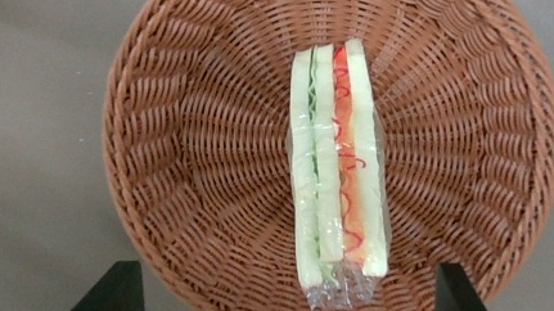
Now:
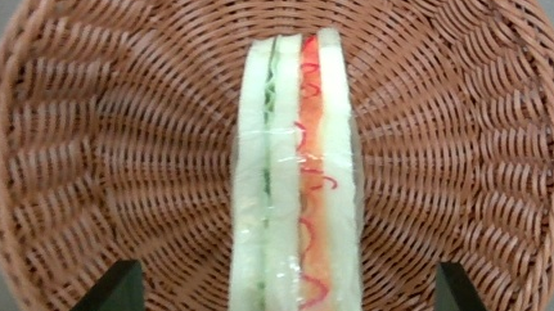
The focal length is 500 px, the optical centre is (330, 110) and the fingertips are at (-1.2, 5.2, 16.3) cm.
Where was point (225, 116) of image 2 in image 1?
[278, 110]
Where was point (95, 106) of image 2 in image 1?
[179, 107]
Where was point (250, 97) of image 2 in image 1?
[297, 99]
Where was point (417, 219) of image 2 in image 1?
[434, 180]
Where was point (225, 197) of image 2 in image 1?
[283, 171]
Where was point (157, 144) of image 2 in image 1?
[228, 134]
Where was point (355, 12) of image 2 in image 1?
[374, 20]
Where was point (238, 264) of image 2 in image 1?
[299, 224]
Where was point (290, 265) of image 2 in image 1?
[335, 224]
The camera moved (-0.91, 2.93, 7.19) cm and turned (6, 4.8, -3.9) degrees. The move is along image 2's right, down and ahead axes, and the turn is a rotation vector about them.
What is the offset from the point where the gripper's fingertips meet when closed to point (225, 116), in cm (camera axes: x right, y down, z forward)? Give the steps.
In image 1: (278, 110)
Lens distortion: small
With the camera's turn undone = (278, 110) rotated by (-6, -4.8, 3.9) degrees = (233, 158)
Disparity in y = 158 − 116 = 42 px
Pixels from centre = 158 − 110 = 48 px
Depth = (focal length × move down − pixels from centre × move ahead) ÷ disparity = (500 × 2.93 − 48 × 7.19) ÷ 42 = (1465 − 345.12) ÷ 42 = 1119.88 ÷ 42 = 26.7 cm
Right of the camera = (x − centre x) × depth ÷ focal length = (225 − 330) × 26.7 ÷ 500 = -5.6 cm
Down from the camera = (y − centre y) × depth ÷ focal length = (116 − 110) × 26.7 ÷ 500 = 0.3 cm
Offset = (right, down, depth) − fingertips = (-5.6, 0.3, 26.7) − (-1.2, 5.2, 16.3) = (-4.4, -4.9, 10.4) cm
Between the fingers? no
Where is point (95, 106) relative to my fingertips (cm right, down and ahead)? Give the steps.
In image 1: (179, 107)
Lens distortion: small
With the camera's turn undone = (179, 107) rotated by (-6, -4.8, 3.9) degrees = (130, 148)
Disparity in y = 148 − 106 = 42 px
Pixels from centre = 148 − 110 = 38 px
Depth = (focal length × move down − pixels from centre × move ahead) ÷ disparity = (500 × 2.93 − 38 × 7.19) ÷ 42 = (1465 − 273.22) ÷ 42 = 1191.78 ÷ 42 = 28.4 cm
Right of the camera = (x − centre x) × depth ÷ focal length = (95 − 330) × 28.4 ÷ 500 = -13.3 cm
Down from the camera = (y − centre y) × depth ÷ focal length = (106 − 110) × 28.4 ÷ 500 = -0.2 cm
Offset = (right, down, depth) − fingertips = (-13.3, -0.2, 28.4) − (-1.2, 5.2, 16.3) = (-12.1, -5.4, 12.1) cm
Between the fingers? no
